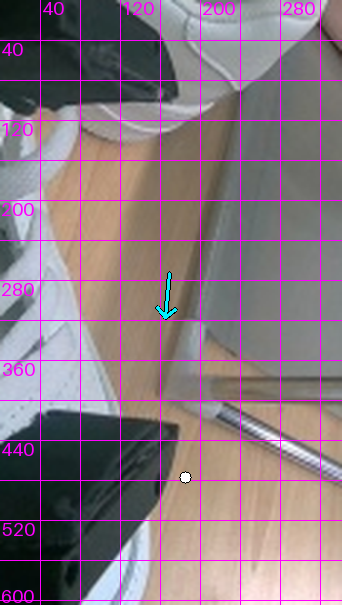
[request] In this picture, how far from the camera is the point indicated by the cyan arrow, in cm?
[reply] 28.0 cm
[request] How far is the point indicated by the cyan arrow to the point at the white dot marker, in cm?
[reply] 6.8 cm
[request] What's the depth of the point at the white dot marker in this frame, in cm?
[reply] 28.2 cm
